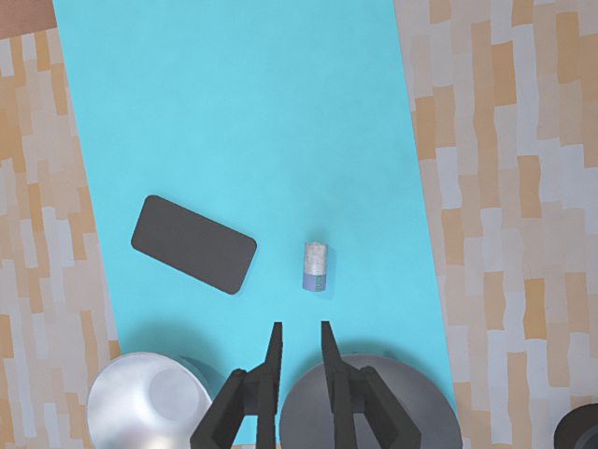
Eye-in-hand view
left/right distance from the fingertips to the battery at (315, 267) 16 millimeters to the right
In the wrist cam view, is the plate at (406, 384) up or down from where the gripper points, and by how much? 107 millimeters down
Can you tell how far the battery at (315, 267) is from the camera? Approx. 251 millimeters
